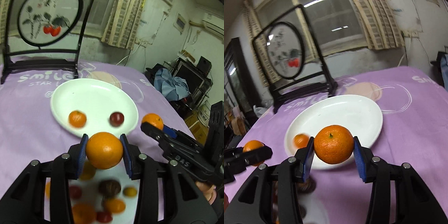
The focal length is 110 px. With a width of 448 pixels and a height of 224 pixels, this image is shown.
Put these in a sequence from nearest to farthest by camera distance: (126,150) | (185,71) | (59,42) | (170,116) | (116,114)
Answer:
(126,150), (116,114), (170,116), (59,42), (185,71)

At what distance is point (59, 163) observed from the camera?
0.205 ft

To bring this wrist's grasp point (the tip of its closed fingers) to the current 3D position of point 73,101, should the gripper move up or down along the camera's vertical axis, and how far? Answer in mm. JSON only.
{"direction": "up", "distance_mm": 62}

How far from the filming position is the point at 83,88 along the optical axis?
343 millimetres

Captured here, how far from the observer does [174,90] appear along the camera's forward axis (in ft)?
3.04

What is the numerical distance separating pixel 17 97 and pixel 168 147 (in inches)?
14.89

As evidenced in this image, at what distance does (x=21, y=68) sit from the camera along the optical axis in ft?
0.97

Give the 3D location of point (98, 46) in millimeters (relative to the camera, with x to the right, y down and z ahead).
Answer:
(-122, -652, 905)

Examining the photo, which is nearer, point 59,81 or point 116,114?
point 116,114

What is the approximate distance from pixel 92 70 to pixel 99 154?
44.9 centimetres

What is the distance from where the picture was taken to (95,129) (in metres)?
0.25

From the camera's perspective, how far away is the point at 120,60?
100.0 cm

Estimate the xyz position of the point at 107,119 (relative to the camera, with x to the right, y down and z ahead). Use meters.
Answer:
(-0.011, 0.020, 0.291)

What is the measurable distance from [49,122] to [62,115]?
0.04 m

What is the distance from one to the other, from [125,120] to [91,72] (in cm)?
27.6

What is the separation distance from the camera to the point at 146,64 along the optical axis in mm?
1242

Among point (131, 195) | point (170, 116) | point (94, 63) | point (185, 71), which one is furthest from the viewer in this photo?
point (185, 71)

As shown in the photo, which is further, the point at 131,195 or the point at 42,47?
the point at 42,47

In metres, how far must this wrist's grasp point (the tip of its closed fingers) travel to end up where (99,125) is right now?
0.14

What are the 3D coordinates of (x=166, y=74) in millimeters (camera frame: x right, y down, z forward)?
(624, -421, 1038)

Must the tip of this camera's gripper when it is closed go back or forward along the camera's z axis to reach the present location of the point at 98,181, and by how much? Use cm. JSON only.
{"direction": "forward", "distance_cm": 4.0}

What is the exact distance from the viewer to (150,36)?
3.175ft

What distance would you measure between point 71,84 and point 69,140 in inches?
7.44

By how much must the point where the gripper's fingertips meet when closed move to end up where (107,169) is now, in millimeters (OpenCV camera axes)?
(4, 86, 63)

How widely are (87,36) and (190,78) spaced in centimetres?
132.8

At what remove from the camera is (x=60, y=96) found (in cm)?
27.2

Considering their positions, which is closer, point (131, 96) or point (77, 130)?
point (77, 130)
